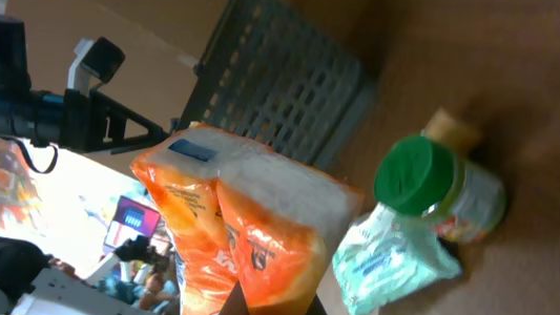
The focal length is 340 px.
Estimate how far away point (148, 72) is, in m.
0.90
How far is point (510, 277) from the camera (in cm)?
24.5
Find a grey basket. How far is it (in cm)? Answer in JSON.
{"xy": [284, 90], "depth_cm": 55.2}
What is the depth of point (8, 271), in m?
0.46
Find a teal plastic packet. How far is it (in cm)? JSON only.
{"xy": [391, 259], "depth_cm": 31.2}
